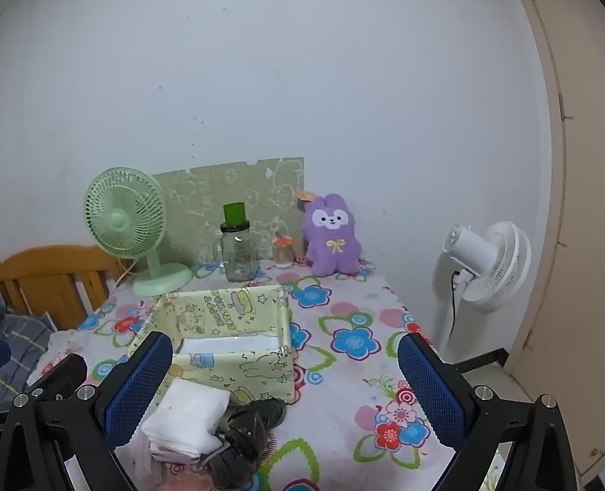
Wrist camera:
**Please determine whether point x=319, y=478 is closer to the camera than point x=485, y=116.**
Yep.

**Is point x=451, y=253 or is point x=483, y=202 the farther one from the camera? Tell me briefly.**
Probably point x=483, y=202.

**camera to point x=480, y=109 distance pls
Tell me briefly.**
Close to 0.692 metres.

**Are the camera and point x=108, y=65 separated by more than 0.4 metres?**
Yep.

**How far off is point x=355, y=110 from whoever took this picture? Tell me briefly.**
Approximately 0.674 metres.

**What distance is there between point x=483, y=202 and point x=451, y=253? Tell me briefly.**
About 0.308 metres, straight-line.

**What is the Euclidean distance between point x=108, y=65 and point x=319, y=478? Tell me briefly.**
Roughly 1.052 metres.

